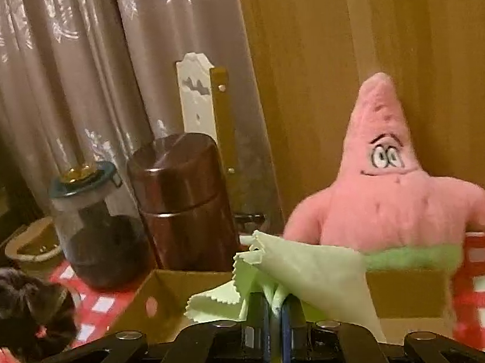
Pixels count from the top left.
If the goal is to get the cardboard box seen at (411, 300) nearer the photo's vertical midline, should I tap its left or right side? right
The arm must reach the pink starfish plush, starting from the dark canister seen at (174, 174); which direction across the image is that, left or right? right
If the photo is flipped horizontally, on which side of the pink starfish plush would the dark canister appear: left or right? right
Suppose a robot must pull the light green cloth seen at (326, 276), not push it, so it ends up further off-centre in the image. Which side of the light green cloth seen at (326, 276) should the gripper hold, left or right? right
